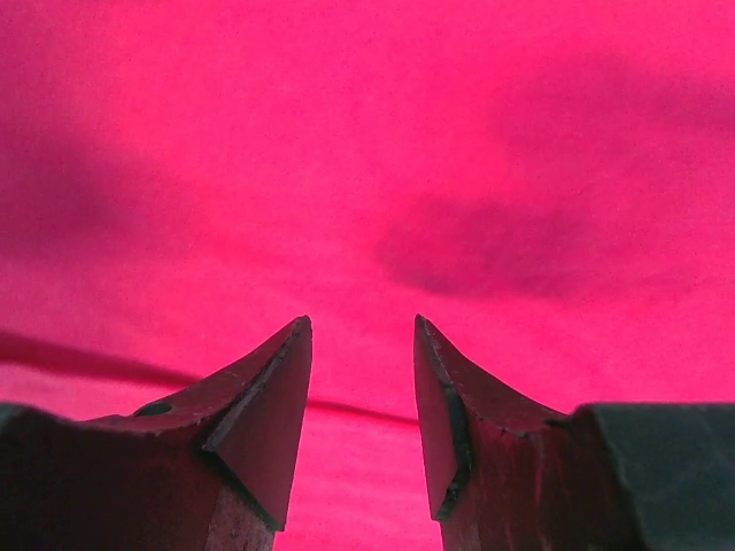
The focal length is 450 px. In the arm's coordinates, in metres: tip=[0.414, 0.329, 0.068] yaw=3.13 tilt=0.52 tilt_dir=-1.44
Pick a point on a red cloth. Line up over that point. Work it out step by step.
Red cloth: pixel (503, 169)
Spot straight below the gripper: (374, 278)
Offset right in the picture ≈ 0.049 m
Offset up in the picture ≈ 0.047 m
Picture right, in the arm's axes = (cos(yaw), sin(yaw)) = (cos(3.13), sin(3.13)) = (-1.000, 0.012)
Picture up, in the arm's axes = (-sin(yaw), cos(yaw)) = (-0.012, -1.000)
Move = offset right × picture right + offset up × picture up = 0.049 × (-1.000, 0.012) + 0.047 × (-0.012, -1.000) = (-0.050, -0.046) m
Goal = tip + move = (0.414, 0.329) + (-0.050, -0.046) = (0.364, 0.283) m
Distance to move = √((-0.050)² + (-0.046)²) = 0.068 m
Lined up before moving (within 0.02 m)? 0.068 ≥ 0.02, so no
